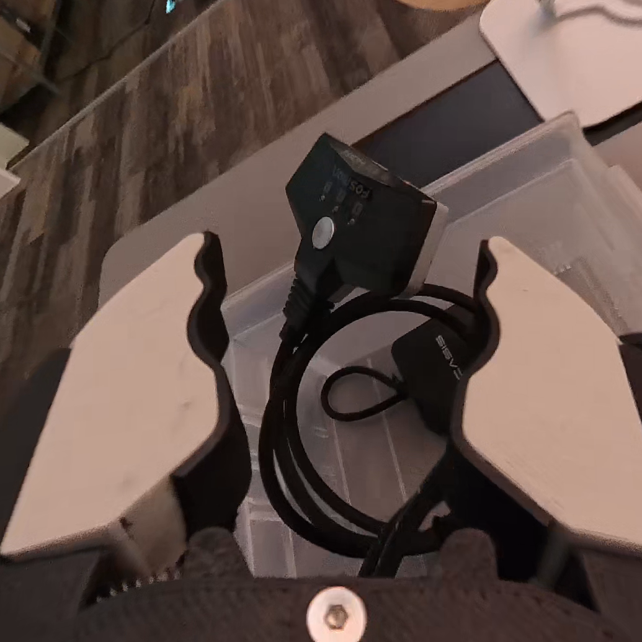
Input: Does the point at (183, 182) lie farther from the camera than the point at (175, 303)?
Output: yes
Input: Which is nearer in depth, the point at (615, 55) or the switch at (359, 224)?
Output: It's the switch at (359, 224).
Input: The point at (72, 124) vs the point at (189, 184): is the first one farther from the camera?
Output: yes
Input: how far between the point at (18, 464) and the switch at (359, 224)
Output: 14.9cm
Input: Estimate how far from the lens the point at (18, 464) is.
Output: Roughly 7.5cm.
